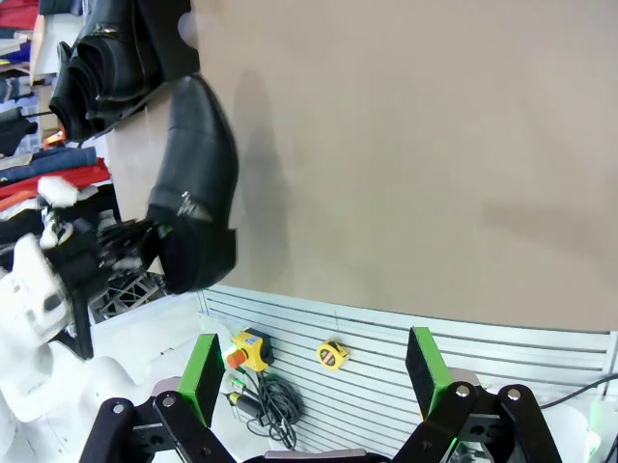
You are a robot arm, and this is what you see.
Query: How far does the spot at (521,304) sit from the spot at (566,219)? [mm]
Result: They're about 94 mm apart.
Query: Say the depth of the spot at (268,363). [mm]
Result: 821 mm, roughly.
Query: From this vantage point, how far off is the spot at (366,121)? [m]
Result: Roughly 0.352 m.
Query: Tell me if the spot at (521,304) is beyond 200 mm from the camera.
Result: Yes.
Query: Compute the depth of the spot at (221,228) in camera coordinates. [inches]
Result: I'd say 16.6 in.
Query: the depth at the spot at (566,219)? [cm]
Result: It's roughly 24.7 cm from the lens.
